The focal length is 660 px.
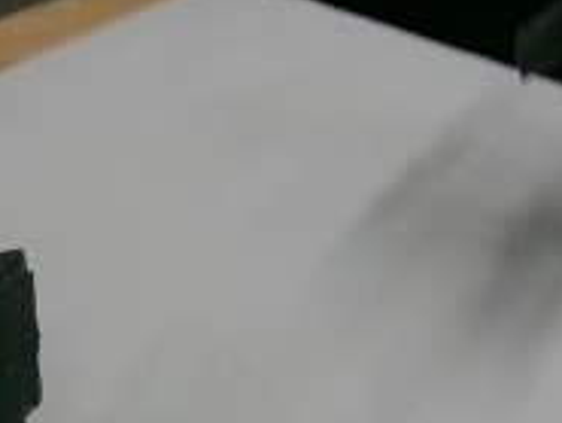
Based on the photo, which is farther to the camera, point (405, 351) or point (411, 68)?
point (411, 68)

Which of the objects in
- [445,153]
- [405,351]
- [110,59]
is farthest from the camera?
[110,59]

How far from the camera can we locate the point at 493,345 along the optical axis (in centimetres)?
31.7

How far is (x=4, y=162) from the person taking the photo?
1.270ft

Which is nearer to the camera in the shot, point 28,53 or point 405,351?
point 405,351

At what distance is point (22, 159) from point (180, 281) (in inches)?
5.33

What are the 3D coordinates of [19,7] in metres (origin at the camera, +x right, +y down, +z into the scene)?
(-0.779, -0.605, 2.029)

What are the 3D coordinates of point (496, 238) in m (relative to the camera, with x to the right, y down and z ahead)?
(0.127, 0.016, 0.384)

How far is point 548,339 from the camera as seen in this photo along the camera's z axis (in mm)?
325

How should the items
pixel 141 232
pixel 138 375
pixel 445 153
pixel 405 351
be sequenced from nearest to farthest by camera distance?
1. pixel 138 375
2. pixel 405 351
3. pixel 141 232
4. pixel 445 153

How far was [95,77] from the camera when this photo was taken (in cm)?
47.8

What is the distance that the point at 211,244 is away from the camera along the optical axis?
1.151ft

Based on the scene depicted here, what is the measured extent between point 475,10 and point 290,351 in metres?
0.847

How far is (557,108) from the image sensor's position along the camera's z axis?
0.529 m

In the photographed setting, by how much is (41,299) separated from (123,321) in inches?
1.59

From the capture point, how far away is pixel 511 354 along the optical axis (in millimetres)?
314

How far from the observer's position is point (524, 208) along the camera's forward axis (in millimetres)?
412

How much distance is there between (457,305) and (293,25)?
0.338 metres

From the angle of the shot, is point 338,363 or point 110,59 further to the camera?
point 110,59

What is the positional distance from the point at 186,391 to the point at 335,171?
0.190 m

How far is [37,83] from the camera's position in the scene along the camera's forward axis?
0.461 metres

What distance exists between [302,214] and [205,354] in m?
0.117

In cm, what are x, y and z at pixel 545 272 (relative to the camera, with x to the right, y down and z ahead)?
(14.9, 3.4, 36.6)
